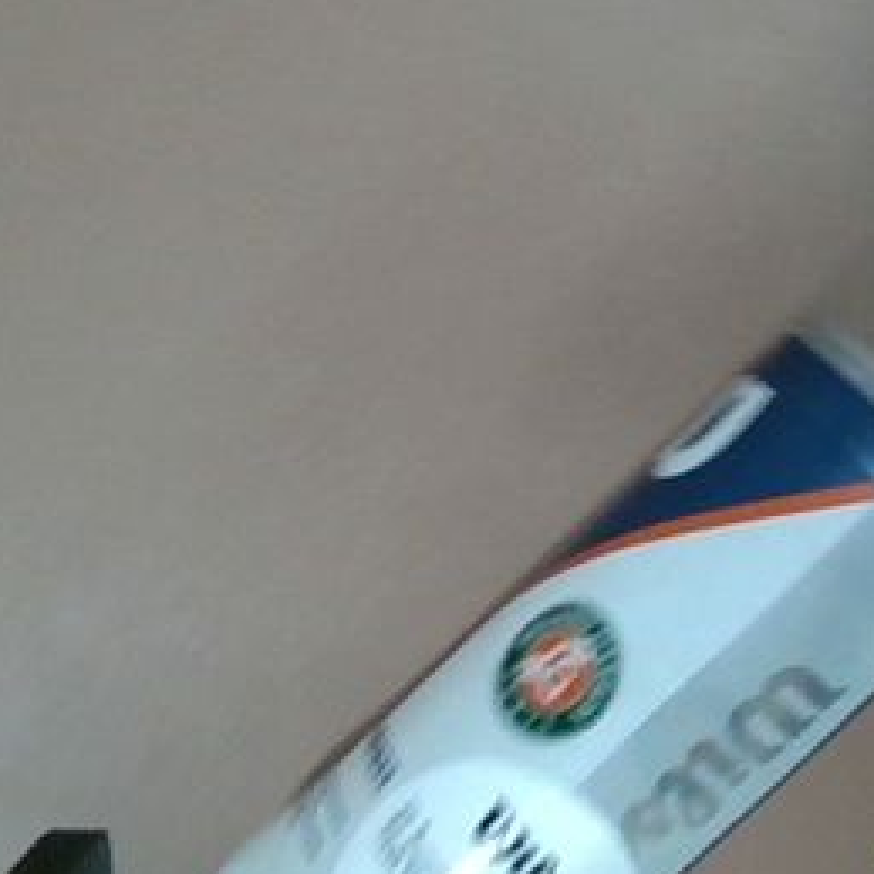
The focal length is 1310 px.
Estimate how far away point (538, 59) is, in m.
0.325
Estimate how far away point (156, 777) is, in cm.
34.3
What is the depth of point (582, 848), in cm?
27.3
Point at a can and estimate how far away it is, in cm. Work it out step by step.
Pixel: (814, 528)
Edges: (472, 633), (689, 864)
Size in the image = √((689 − 472)² + (864 − 633)²) = 317 px
True size ≈ 6.9 cm
Distance from the camera = focal length × true size ÷ size in the image = 1310 × 6.9 ÷ 317 = 28.5 cm
